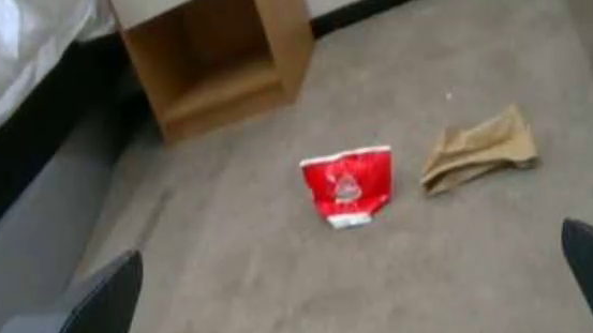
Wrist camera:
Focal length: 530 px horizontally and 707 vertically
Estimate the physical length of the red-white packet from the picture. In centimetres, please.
about 14 cm
